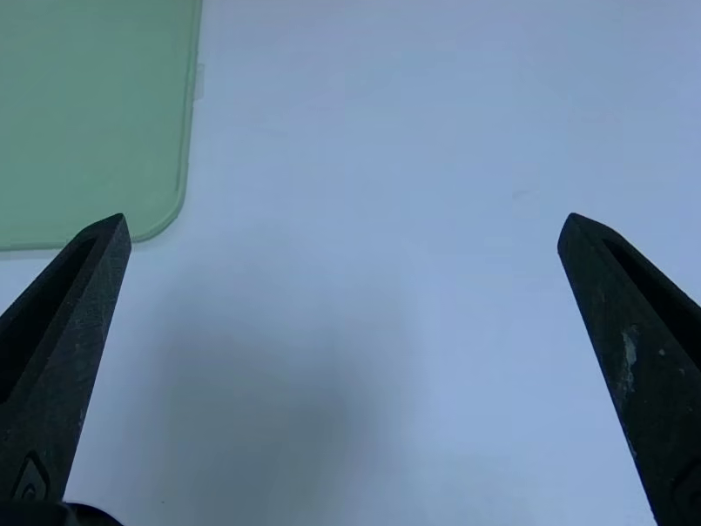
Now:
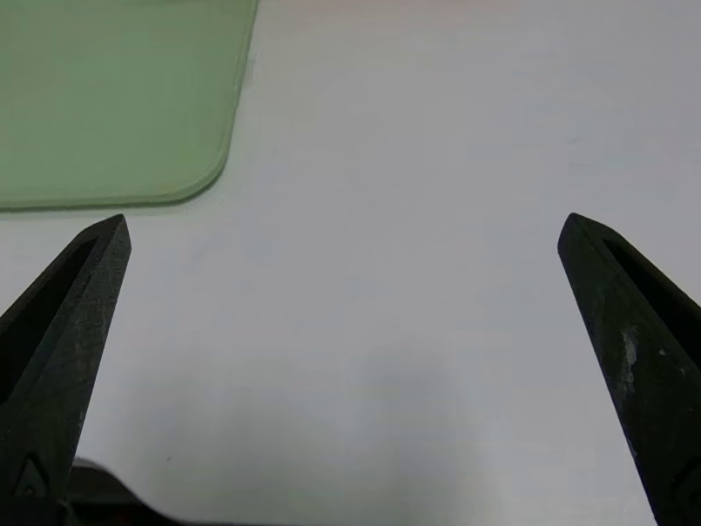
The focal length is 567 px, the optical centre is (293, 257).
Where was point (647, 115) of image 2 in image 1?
[587, 135]
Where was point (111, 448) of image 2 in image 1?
[100, 490]
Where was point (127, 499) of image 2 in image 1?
out of view
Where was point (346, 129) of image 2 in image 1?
[299, 151]
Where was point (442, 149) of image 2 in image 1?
[392, 175]
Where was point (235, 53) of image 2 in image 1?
[183, 56]
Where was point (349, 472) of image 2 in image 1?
[311, 506]
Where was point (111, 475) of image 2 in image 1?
[109, 516]
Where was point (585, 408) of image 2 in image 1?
[508, 443]
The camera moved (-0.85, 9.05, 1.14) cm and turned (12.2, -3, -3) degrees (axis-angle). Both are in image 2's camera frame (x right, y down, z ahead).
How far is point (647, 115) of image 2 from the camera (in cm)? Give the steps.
Match in image 1: (587, 135)
Lens distortion: small
Corrected for the turn = (587, 135) rotated by (-12.2, 3, 3) degrees = (622, 272)
Disparity in y = 272 − 115 = 157 px
Pixels from centre = 272 − 257 = 15 px
Depth = (focal length × move down − pixels from centre × move ahead) ÷ disparity = (567 × 9.05 − 15 × 1.14) ÷ 157 = (5131.35 − 17.1) ÷ 157 = 5114.25 ÷ 157 = 32.6 cm
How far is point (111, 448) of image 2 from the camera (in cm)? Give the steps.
Match in image 1: (100, 490)
Lens distortion: small
Corrected for the turn = (100, 490) rotated by (-12.2, 3, 3) degrees = (96, 630)
Disparity in y = 630 − 448 = 182 px
Pixels from centre = 630 − 257 = 373 px
Depth = (focal length × move down − pixels from centre × move ahead) ÷ disparity = (567 × 9.05 − 373 × 1.14) ÷ 182 = (5131.35 − 425.22) ÷ 182 = 4706.13 ÷ 182 = 25.9 cm
